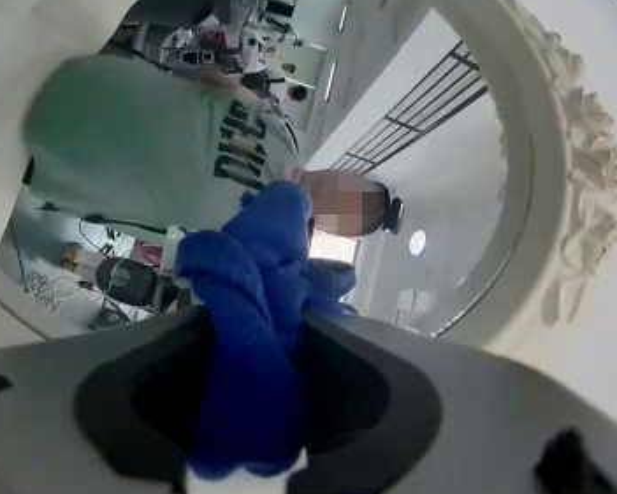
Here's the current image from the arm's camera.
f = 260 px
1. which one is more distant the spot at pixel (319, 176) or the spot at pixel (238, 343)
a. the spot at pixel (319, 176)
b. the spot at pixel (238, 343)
a
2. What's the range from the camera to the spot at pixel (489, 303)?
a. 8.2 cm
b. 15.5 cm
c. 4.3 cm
b
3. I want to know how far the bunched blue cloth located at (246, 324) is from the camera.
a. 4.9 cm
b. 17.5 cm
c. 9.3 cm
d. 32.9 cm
c
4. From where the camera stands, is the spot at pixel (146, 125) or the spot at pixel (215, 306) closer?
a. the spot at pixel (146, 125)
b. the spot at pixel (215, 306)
b
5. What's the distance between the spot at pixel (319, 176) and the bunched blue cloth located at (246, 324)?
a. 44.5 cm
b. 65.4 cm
b
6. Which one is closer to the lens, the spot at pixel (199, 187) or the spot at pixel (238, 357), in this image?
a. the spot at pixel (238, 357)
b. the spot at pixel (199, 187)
a
